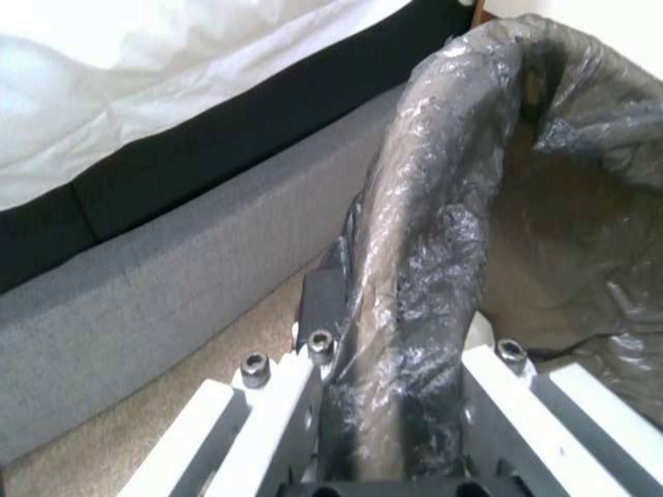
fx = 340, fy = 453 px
(1) How far is point column 300, row 149 to point column 267, row 179?
Options: 105mm | 61mm
Solution: 61mm
(2) Looking at this photo, what's the depth of point column 267, row 179?
Options: 303mm | 761mm | 481mm | 1206mm
Solution: 481mm
(3) Is it the case that point column 300, row 149 lies farther from the camera than point column 101, row 28?
Options: No | Yes
Solution: Yes
(4) i need the depth for point column 37, row 335
Options: 765mm | 78mm | 168mm | 358mm
Solution: 358mm
(5) distance point column 37, row 335 and point column 297, row 149
Options: 190mm | 344mm
Solution: 344mm
(6) I want to know how far point column 93, row 137 is from the camera.
Options: 193mm | 300mm
Solution: 300mm
(7) How far does point column 297, row 149 lie from the point of view of this shot?
Options: 189mm | 307mm | 501mm | 116mm
Solution: 501mm
